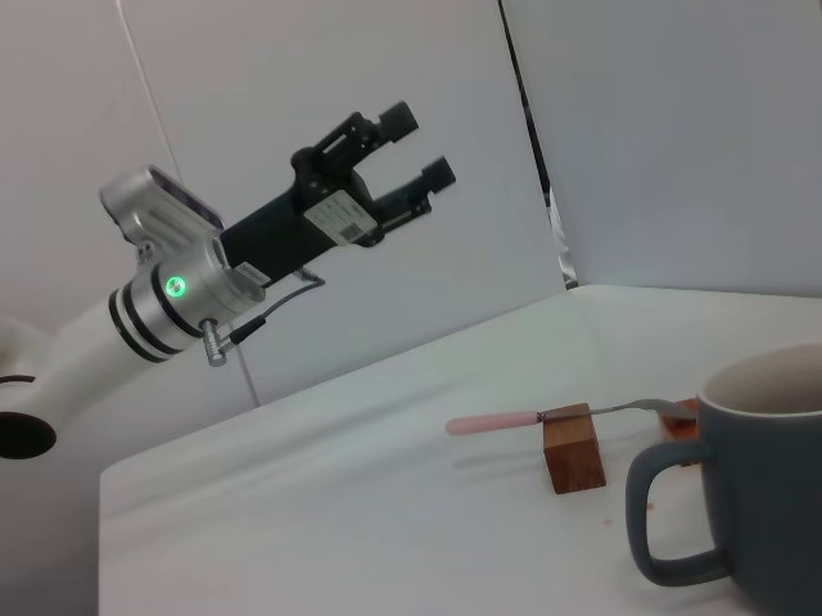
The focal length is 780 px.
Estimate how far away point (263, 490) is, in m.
0.595
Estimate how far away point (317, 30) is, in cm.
83.2
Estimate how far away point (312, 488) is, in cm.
57.4
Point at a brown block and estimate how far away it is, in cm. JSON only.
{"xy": [569, 439], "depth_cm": 44.7}
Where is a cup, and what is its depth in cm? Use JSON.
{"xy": [758, 448], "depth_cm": 27.6}
